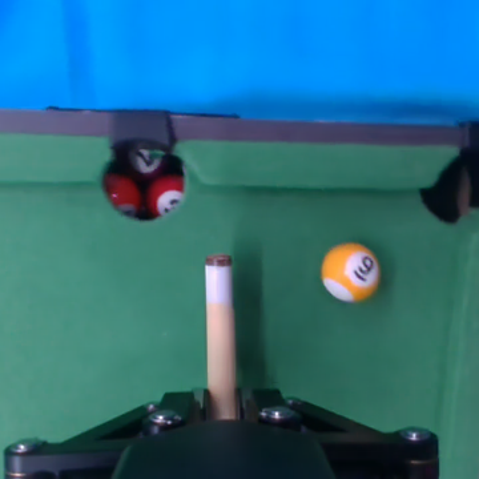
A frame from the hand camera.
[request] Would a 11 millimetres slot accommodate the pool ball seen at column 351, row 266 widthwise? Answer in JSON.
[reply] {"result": false}
